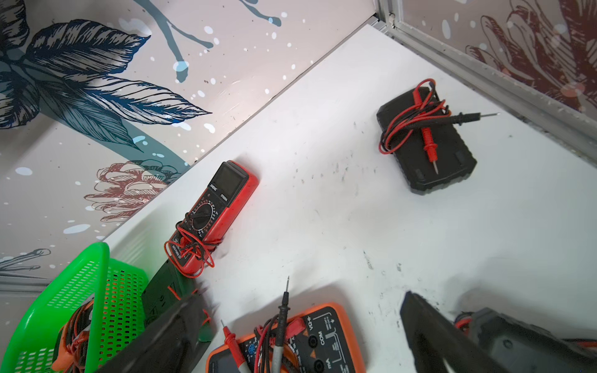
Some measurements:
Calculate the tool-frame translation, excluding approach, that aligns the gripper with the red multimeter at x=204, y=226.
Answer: 165 millimetres to the left, then 131 millimetres down.
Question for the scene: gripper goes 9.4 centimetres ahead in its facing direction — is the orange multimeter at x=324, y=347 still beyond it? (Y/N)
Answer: N.
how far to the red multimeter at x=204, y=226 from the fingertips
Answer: Approximately 308 millimetres.
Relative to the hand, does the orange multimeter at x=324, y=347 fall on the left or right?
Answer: Right.
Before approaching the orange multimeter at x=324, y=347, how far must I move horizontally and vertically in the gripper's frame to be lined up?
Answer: 23 millimetres to the right, then 137 millimetres down.
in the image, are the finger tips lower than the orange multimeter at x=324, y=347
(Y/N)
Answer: N.
